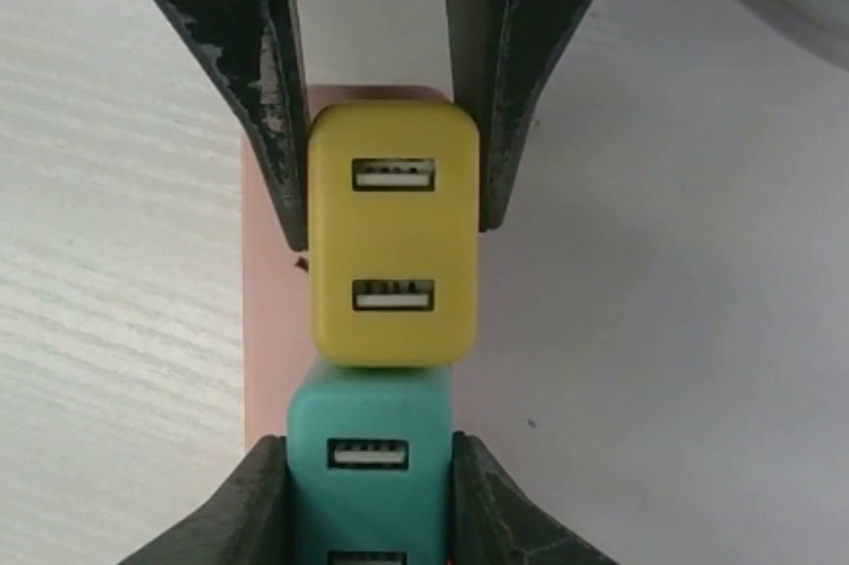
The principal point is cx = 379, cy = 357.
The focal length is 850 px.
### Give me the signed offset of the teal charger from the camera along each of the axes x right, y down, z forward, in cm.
[-0.2, 1.1, 12.8]

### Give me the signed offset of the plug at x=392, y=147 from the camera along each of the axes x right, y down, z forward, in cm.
[0.2, -3.1, 12.4]

